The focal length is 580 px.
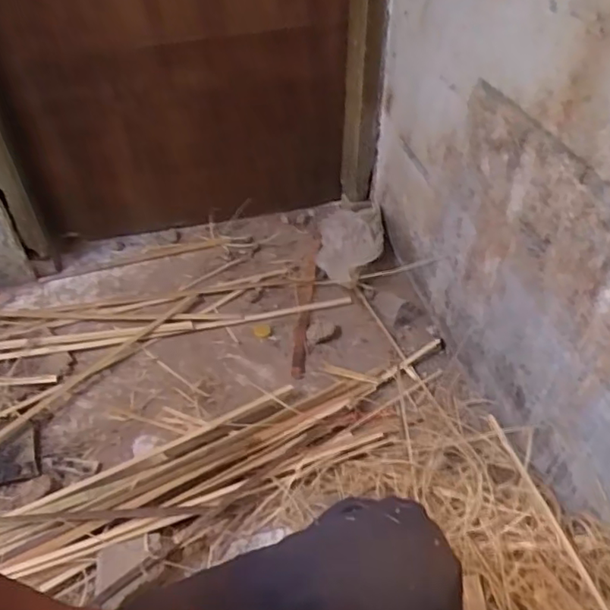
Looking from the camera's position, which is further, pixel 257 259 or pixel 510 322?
pixel 257 259

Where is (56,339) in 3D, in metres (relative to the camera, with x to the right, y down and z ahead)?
(-0.554, 0.077, 1.296)

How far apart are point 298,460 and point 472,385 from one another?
393 millimetres

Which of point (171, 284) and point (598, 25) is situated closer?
point (598, 25)

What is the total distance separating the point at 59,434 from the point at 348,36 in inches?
41.31

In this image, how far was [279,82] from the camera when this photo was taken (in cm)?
141.4

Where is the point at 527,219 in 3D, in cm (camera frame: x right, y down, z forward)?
(35.2, -13.5, 92.0)

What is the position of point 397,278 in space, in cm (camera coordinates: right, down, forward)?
(22.1, -6.5, 139.7)

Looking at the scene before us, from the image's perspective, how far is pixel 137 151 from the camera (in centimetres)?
143.2

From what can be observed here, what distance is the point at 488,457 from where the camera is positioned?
1.007 metres

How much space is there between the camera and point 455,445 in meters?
1.050

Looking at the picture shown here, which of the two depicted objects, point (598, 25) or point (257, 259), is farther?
point (257, 259)

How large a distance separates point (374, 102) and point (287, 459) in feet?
2.851

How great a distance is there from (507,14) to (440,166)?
348mm

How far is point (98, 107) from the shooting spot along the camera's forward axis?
132.4cm

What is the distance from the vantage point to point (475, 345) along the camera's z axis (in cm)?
116.4

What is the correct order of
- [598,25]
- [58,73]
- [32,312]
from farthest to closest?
[32,312], [58,73], [598,25]

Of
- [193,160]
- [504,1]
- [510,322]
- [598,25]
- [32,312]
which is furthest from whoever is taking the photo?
[193,160]

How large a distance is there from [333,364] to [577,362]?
0.519 m

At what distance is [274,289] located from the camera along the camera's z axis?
142.5cm

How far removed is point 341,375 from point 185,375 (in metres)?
0.334

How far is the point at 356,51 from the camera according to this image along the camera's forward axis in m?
1.331

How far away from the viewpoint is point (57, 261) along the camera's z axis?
1.456m
